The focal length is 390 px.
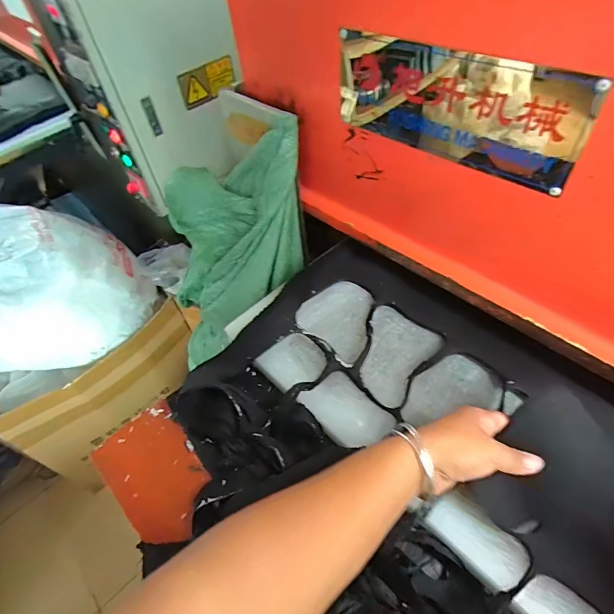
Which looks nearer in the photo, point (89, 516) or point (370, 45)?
point (370, 45)

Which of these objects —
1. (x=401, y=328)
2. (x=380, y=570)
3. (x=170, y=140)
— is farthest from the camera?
(x=170, y=140)

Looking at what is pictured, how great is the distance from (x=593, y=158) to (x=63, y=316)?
1220 millimetres

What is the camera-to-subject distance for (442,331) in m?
0.523

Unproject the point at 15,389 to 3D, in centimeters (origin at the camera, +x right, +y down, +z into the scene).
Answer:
(-83.7, 23.6, 111.0)

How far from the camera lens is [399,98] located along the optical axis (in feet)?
1.406

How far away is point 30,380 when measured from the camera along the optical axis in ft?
3.669

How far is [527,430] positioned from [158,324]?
107.8 centimetres

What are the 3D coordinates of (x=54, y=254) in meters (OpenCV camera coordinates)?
(-0.665, -0.138, 1.018)

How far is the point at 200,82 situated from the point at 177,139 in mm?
139

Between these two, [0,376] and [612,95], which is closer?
[612,95]

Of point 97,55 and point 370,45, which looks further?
point 97,55

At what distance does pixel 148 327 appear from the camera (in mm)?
1178

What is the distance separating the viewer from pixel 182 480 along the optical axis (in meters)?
0.455

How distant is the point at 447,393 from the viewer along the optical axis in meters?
0.472

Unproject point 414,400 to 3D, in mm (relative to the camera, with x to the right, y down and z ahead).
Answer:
(129, 113, 465)

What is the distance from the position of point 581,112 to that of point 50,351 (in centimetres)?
133.6

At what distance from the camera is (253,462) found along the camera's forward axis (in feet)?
1.432

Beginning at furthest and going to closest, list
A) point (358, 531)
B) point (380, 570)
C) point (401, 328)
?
point (401, 328) > point (380, 570) > point (358, 531)

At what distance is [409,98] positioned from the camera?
0.419 meters

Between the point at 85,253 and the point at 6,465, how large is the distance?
31.03 inches

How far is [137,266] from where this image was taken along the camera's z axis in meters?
1.275

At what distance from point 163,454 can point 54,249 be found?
2.582 ft
